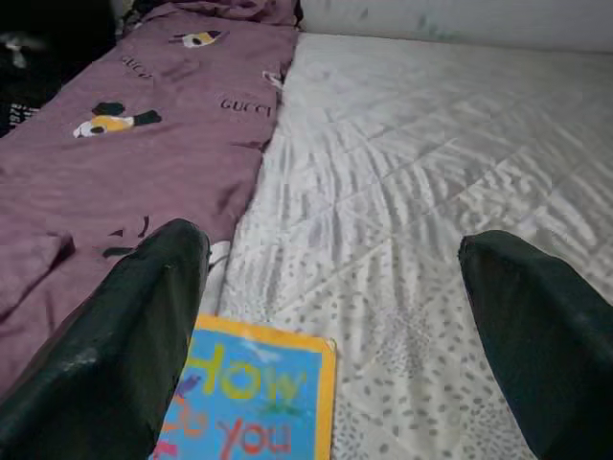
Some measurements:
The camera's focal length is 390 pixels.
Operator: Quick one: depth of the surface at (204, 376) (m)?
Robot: About 0.323 m.
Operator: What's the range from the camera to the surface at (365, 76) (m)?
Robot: About 0.964 m.
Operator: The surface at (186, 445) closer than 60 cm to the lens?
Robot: Yes.
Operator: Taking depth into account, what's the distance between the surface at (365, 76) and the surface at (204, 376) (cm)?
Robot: About 84.1 cm.
